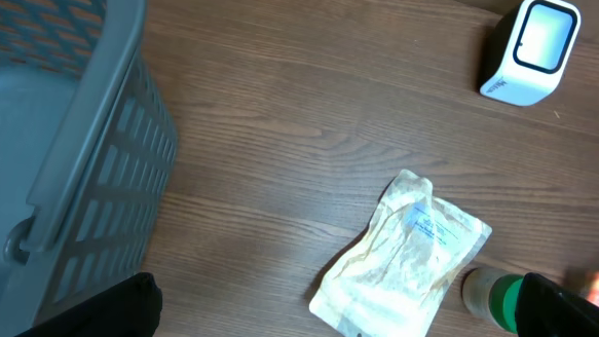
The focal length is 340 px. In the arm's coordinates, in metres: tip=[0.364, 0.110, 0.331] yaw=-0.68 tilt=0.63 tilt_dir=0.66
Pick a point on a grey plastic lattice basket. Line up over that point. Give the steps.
Grey plastic lattice basket: at (85, 137)
Going straight down, the gripper lands at: (277, 242)
Gap right in the picture ≈ -0.104 m
Gap up in the picture ≈ 0.061 m
Picture right, in the arm's axes = (cos(yaw), sin(yaw)) = (cos(-0.68), sin(-0.68)) = (0.778, -0.629)
Picture up, in the arm's axes = (-sin(yaw), cos(yaw)) = (0.629, 0.778)
Move = gap right × picture right + gap up × picture up = -0.104 × (0.778, -0.629) + 0.061 × (0.629, 0.778) = (-0.043, 0.113) m
Goal = tip + move = (0.364, 0.110) + (-0.043, 0.113) = (0.321, 0.223) m
Distance to move = √((-0.043)² + 0.113²) = 0.121 m
Lined up before moving (within 0.02 m)? 0.121 ≥ 0.02, so no
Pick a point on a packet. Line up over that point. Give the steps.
Packet: at (377, 298)
Going straight down, the gripper lands at: (277, 242)
Gap right in the picture ≈ 0.122 m
Gap up in the picture ≈ -0.067 m
Picture right, in the arm's axes = (cos(yaw), sin(yaw)) = (cos(-0.68), sin(-0.68)) = (0.778, -0.629)
Picture up, in the arm's axes = (-sin(yaw), cos(yaw)) = (0.629, 0.778)
Move = gap right × picture right + gap up × picture up = 0.122 × (0.778, -0.629) + (-0.067) × (0.629, 0.778) = (0.053, -0.129) m
Goal = tip + move = (0.364, 0.110) + (0.053, -0.129) = (0.417, -0.019) m
Distance to move = √(0.053² + (-0.129)²) = 0.139 m
Lined up before moving (within 0.02 m)? 0.139 ≥ 0.02, so no
